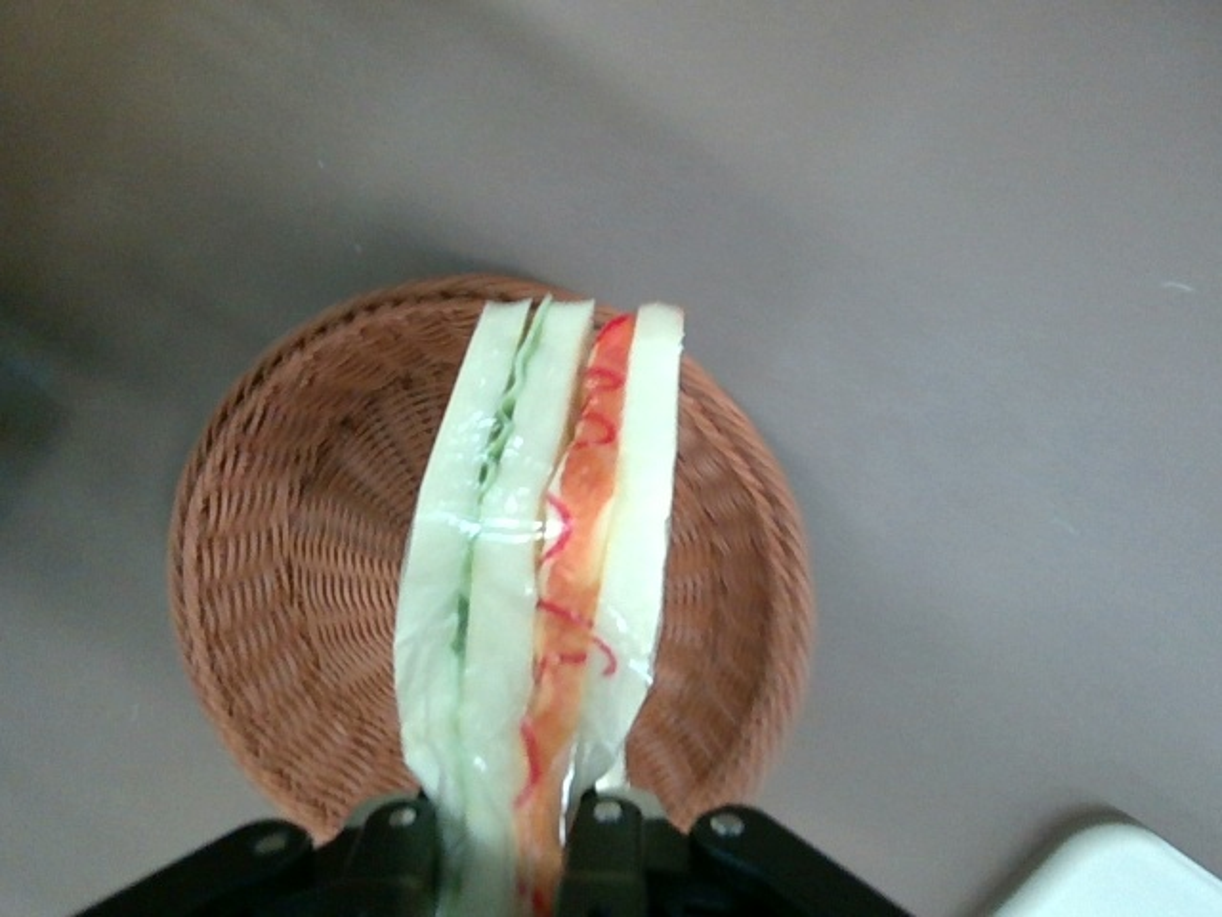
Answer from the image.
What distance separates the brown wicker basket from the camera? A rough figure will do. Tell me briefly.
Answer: Roughly 37 centimetres.
